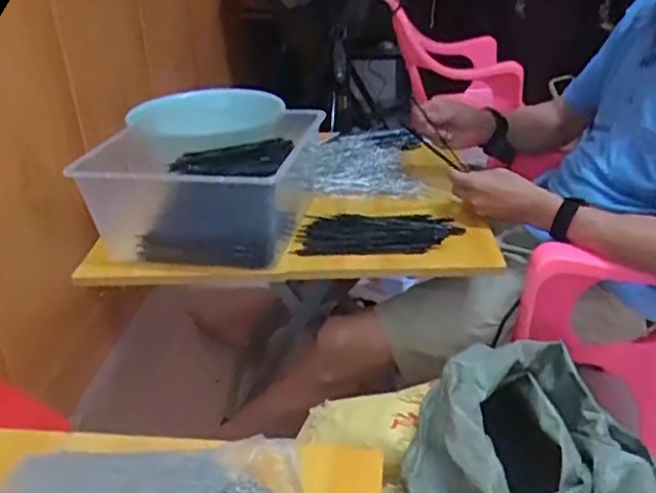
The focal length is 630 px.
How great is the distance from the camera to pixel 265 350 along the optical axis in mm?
1330

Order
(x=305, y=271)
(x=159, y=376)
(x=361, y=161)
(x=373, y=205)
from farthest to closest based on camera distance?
(x=159, y=376)
(x=361, y=161)
(x=373, y=205)
(x=305, y=271)

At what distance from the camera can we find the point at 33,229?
3.625ft

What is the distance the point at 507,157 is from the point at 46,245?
2.730 ft

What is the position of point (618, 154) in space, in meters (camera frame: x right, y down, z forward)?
(0.405, -0.129, 0.874)

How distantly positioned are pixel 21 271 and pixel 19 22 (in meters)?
0.464

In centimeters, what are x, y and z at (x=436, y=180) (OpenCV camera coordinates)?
(18.0, -11.1, 104.7)

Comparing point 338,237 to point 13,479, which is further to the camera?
point 338,237

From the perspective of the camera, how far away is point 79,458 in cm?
53.3

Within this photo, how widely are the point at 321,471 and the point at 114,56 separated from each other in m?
1.227

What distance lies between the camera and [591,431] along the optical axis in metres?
0.798

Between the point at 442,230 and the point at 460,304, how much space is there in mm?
130

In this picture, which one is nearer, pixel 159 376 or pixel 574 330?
pixel 574 330

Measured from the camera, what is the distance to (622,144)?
868mm

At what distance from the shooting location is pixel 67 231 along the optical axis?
1163mm

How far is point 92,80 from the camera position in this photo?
1.290 metres

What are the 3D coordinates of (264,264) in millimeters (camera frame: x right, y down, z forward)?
(-87, 25, 860)

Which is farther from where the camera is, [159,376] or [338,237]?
[159,376]

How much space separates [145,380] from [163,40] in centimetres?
102.4

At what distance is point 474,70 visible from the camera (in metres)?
1.577

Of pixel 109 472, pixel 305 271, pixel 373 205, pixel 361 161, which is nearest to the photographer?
pixel 109 472

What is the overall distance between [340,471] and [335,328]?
0.406 metres

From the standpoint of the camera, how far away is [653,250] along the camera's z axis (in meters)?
0.806
